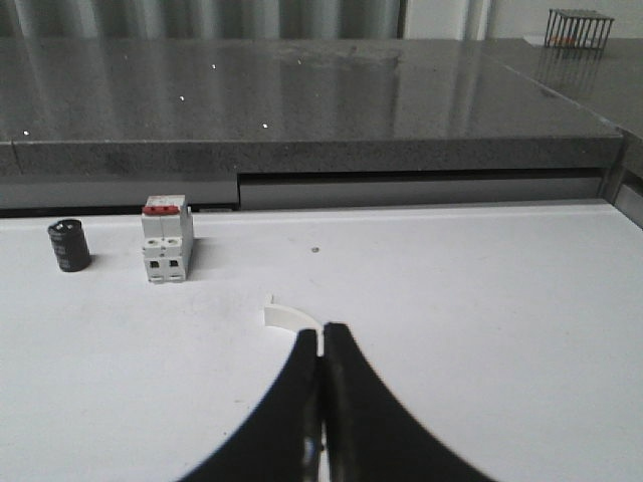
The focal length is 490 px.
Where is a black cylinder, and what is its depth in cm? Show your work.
Pixel: (65, 233)
Endpoints: (62, 220), (78, 270)
Apparent size = sqrt((78 - 62)**2 + (270 - 220)**2) = 52 px
Physical size ~ 5.1 cm
Depth = focal length * physical size / apparent size = 490 * 5.1 / 52 = 48.1 cm
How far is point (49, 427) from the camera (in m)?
0.345
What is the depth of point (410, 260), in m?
0.523
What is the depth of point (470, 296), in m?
0.475
